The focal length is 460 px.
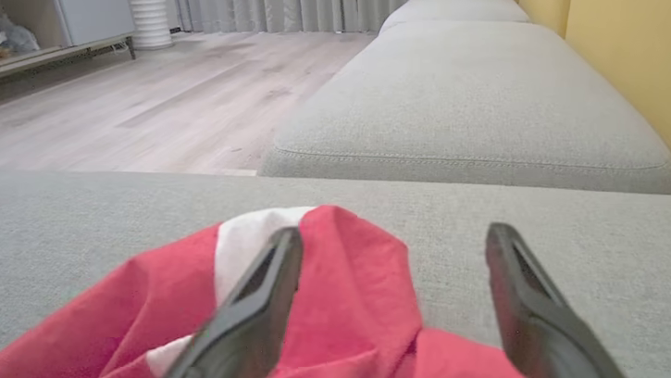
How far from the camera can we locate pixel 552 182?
52.2 centimetres

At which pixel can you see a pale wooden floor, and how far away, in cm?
[145, 102], 209.0 cm

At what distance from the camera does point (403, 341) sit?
7.01 inches

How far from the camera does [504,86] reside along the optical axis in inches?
27.37

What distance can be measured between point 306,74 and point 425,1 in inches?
27.10

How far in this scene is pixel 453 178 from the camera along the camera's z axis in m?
0.55

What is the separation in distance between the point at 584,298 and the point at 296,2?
3.69 meters

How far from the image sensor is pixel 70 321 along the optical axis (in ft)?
0.60

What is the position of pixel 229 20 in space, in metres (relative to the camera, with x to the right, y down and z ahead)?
(-0.833, -1.332, 3.776)

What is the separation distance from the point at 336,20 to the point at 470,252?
3.54m

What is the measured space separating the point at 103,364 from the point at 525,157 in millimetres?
487

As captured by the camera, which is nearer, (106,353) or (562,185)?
(106,353)

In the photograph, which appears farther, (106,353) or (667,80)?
(667,80)

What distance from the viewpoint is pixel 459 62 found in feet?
2.73

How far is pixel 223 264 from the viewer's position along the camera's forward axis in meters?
0.18

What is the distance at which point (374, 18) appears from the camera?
3488mm

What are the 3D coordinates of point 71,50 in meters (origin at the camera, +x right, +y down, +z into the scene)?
(-1.345, -0.709, 2.504)

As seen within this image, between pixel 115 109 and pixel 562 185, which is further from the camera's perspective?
pixel 115 109
